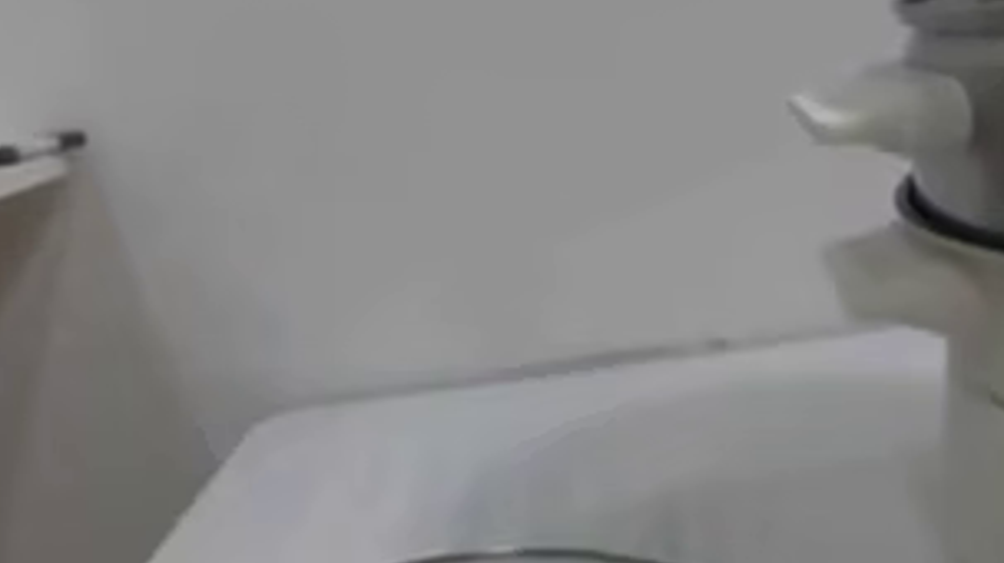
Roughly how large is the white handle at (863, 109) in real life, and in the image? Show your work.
Real span ≈ 5.7 cm
Edges: (790, 109), (969, 109)
Span in the image = 969 - 790 = 179 px
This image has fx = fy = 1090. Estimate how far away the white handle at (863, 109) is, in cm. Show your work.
Distance from the camera = focal length * real span / span in the image = 1090 * 5.7 / 179 = 34.7 cm
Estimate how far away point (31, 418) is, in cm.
82.2
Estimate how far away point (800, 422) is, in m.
0.590
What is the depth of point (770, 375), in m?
0.661
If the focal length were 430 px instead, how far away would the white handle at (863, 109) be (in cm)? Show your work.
Distance from the camera = focal length * real span / span in the image = 430 * 5.7 / 179 = 13.7 cm
